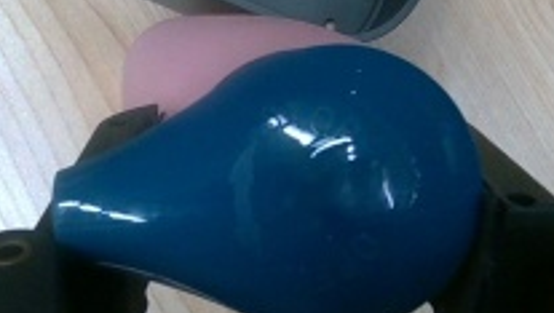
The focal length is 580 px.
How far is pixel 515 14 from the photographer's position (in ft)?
0.748

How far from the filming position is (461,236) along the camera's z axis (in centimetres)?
8.2

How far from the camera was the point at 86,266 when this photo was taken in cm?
7.9

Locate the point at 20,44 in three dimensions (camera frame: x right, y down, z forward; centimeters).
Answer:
(-9.2, -4.0, 19.8)

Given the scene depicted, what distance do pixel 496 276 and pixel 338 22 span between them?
149 millimetres

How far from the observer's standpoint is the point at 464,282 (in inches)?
3.37

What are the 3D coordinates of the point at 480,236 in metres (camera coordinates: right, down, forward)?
(0.027, 0.011, 0.082)

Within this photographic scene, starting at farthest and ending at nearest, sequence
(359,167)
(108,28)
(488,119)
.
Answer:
(488,119)
(108,28)
(359,167)

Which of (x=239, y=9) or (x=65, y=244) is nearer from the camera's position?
(x=65, y=244)

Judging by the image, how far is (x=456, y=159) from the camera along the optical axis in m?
0.080

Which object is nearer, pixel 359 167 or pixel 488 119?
pixel 359 167

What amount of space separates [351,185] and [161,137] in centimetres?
2.6

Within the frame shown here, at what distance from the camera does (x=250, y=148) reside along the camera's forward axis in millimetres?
75

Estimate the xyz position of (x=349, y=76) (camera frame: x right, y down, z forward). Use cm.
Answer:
(0.9, -1.1, 7.8)

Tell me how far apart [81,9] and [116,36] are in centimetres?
1.6

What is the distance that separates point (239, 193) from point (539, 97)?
0.189m

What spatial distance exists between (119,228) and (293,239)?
0.89 inches

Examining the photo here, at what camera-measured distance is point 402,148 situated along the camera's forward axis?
77 millimetres

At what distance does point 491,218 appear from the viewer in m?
0.081

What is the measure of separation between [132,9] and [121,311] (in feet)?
0.480

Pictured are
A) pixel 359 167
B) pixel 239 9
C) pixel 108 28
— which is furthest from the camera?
pixel 108 28

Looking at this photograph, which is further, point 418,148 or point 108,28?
point 108,28

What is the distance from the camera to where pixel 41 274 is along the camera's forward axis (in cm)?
6.8
